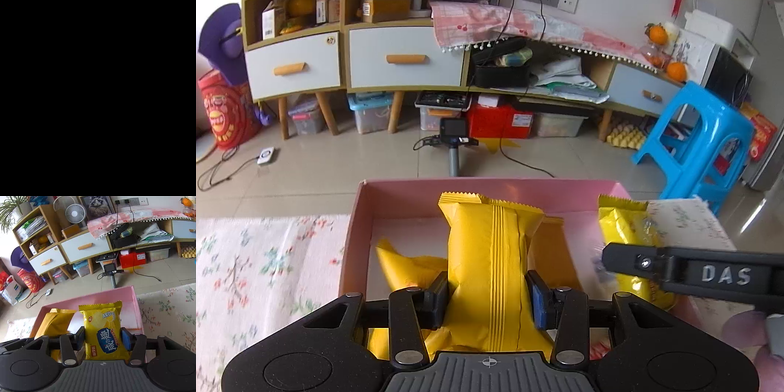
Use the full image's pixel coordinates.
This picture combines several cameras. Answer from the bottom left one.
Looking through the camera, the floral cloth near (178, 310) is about 192 millimetres away.
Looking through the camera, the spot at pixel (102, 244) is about 824 millimetres away.
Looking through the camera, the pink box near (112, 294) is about 247 millimetres away.
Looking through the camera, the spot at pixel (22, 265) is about 984 millimetres away.
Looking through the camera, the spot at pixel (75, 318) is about 274 millimetres away.
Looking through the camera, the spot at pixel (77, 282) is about 1059 millimetres away.
